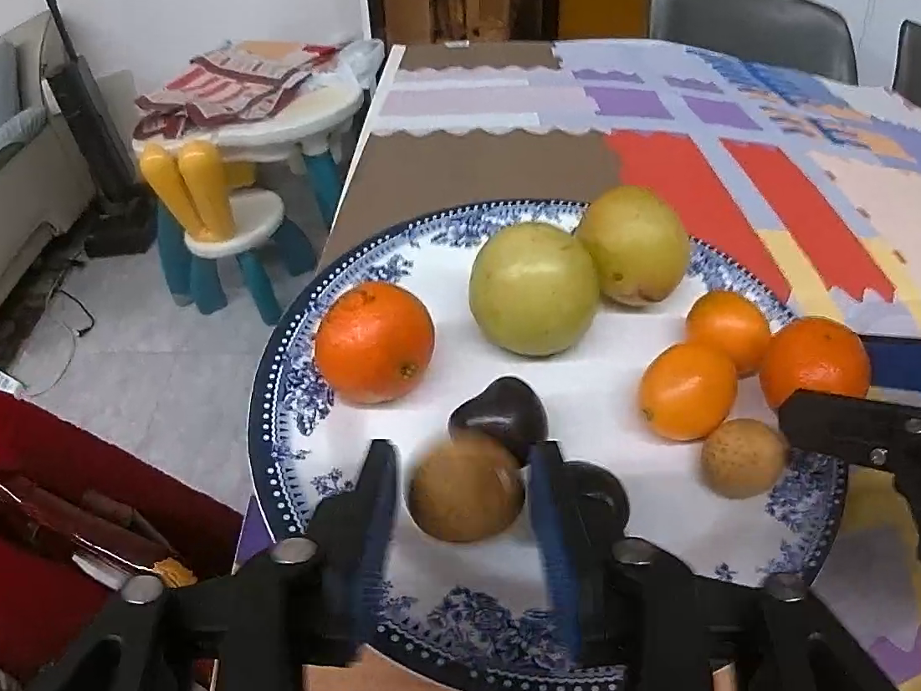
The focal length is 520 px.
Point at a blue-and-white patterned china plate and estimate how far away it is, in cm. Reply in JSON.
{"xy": [294, 401], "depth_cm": 16.8}
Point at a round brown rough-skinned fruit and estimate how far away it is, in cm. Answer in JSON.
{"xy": [464, 491], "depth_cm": 10.9}
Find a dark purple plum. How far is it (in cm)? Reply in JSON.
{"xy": [498, 414], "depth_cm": 14.8}
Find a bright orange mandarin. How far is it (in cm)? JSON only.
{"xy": [374, 342], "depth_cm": 15.6}
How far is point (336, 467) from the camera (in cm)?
15.3
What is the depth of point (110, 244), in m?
1.46
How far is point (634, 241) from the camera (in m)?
0.18
